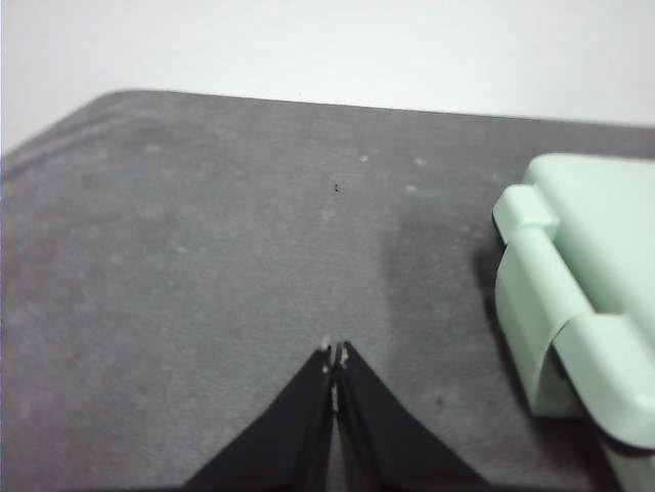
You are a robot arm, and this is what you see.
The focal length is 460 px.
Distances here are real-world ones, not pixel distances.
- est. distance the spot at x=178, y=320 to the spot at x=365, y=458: 24.2 centimeters
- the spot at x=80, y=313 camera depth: 29.8 centimeters
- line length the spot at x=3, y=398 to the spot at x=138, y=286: 10.2 centimeters
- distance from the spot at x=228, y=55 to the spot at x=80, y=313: 47.2 centimeters
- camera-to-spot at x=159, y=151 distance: 51.4 centimeters
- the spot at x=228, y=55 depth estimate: 65.4 centimeters
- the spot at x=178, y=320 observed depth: 29.7 centimeters
